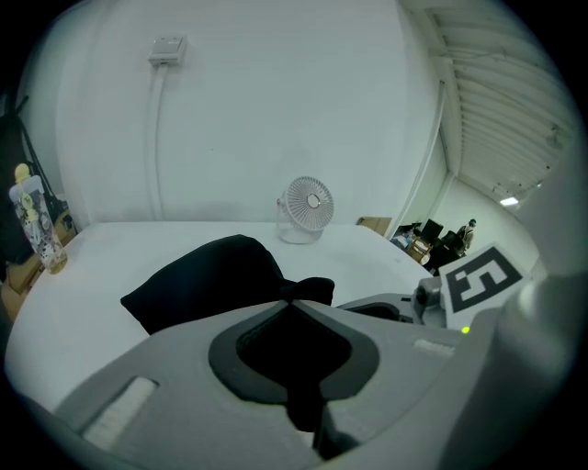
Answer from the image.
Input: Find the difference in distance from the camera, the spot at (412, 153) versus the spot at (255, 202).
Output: 13.9 inches
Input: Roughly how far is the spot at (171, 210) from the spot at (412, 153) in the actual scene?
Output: 63.5 inches
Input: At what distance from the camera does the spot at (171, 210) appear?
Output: 14.4 inches
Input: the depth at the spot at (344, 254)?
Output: 15.5 inches
